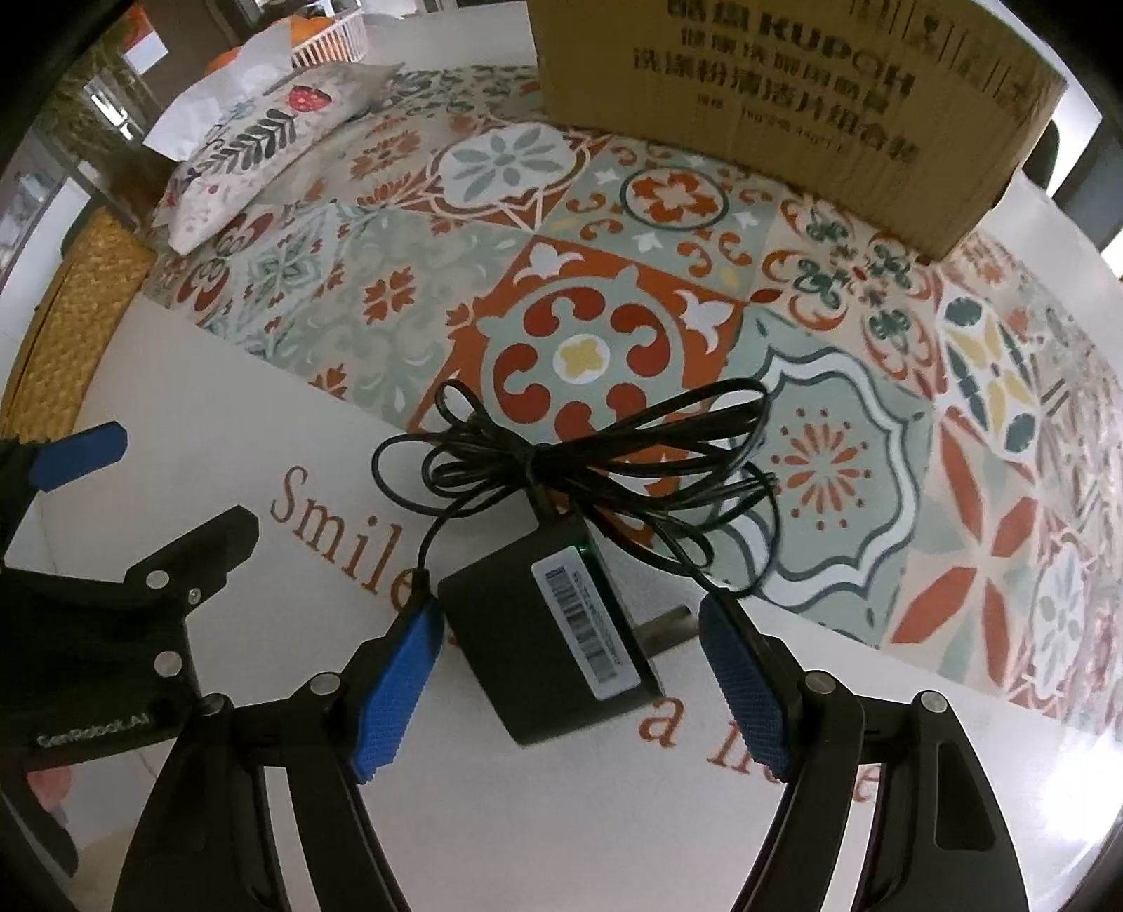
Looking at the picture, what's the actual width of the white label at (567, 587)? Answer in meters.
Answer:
0.012 meters
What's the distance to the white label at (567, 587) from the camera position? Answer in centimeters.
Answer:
9.8 centimeters
